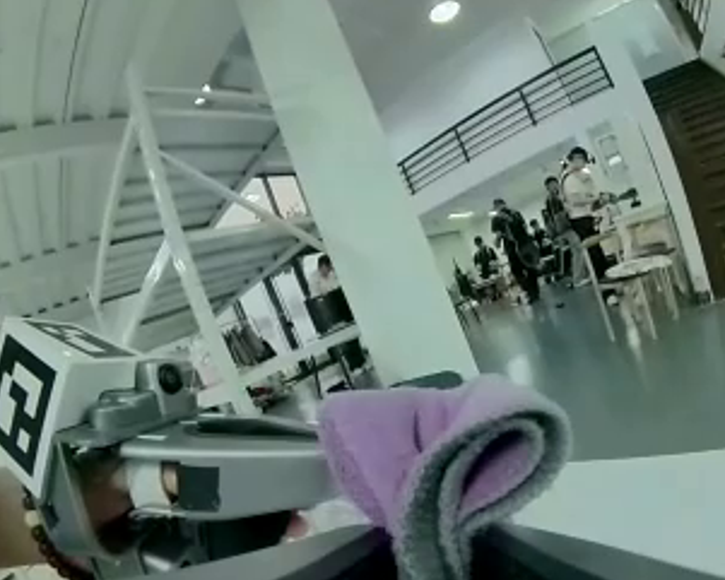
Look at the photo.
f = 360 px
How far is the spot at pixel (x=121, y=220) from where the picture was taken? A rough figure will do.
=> 1.5m.
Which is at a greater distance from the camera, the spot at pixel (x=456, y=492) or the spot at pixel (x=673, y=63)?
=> The spot at pixel (x=673, y=63).
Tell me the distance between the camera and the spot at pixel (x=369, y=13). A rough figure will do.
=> 5.1m.
